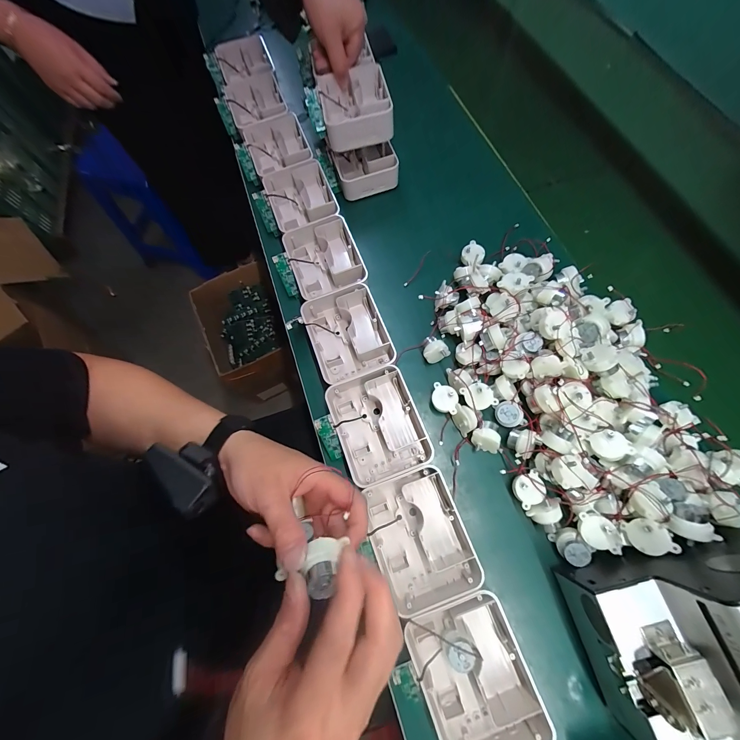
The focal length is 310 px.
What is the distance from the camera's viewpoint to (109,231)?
4.451ft

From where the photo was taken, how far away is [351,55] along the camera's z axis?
18.32 inches

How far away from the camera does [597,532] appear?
318mm

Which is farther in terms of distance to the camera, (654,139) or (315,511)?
(654,139)

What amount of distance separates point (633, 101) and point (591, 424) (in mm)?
643

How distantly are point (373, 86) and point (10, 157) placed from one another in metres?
1.531

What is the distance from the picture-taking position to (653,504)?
11.96 inches

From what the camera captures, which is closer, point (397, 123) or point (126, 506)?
point (126, 506)

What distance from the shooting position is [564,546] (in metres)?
0.330

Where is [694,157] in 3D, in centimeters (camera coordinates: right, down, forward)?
(58.2, -38.1, 55.7)

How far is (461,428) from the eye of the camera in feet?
1.247

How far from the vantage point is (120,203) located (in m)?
1.235

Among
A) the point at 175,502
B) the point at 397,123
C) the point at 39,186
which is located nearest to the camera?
the point at 175,502

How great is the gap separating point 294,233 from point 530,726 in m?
0.617

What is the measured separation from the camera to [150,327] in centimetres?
138.2

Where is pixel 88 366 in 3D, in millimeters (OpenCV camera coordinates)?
(-301, -4, 333)

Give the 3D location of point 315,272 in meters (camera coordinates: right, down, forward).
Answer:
(-0.085, -0.151, 0.482)

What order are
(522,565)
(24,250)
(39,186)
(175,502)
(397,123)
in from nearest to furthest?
(175,502) < (522,565) < (397,123) < (24,250) < (39,186)

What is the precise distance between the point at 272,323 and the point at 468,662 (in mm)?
1010

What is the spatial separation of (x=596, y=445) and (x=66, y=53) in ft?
3.188

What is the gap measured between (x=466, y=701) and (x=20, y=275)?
5.127 ft

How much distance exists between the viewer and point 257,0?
673 millimetres

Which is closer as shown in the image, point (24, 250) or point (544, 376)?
point (544, 376)
